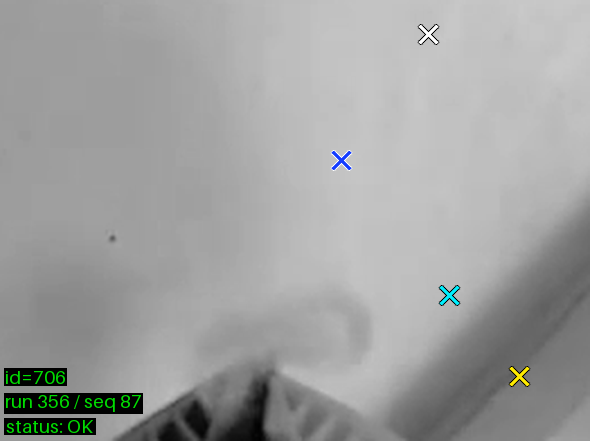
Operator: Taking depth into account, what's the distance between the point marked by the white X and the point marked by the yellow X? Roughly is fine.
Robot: 5 centimetres
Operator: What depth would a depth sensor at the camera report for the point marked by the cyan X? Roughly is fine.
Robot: 15 centimetres
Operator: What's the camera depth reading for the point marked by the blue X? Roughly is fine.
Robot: 14 centimetres
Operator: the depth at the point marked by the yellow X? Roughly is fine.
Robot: 15 centimetres
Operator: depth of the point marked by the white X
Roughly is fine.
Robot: 15 centimetres
